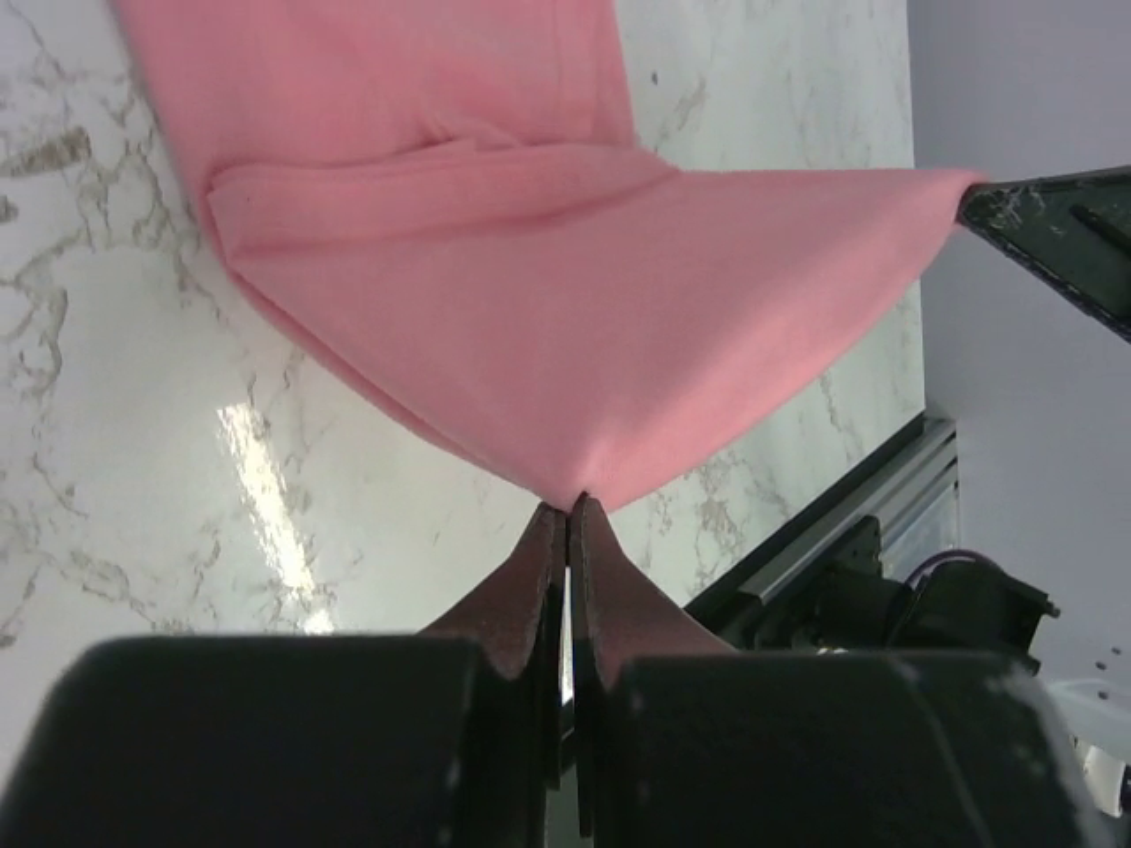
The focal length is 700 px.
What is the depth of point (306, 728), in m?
0.03
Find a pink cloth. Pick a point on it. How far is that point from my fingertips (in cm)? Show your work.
Where the fingertips would meet: pixel (568, 512), depth ≈ 14.9 cm
Pink cloth: pixel (417, 177), depth ≈ 26.7 cm
Ahead = object depth − fingertip depth = 26.7 − 14.9 = 11.8 cm
Right of the fingertips ≈ -5.9 cm
Down from the fingertips ≈ -11.5 cm
Straight-line distance = √(ahead² + right² + down²) = √(11.8² + (-5.9)² + (-11.5)²) = 17.5 cm
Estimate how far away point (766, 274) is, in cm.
20.4
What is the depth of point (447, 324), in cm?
21.1
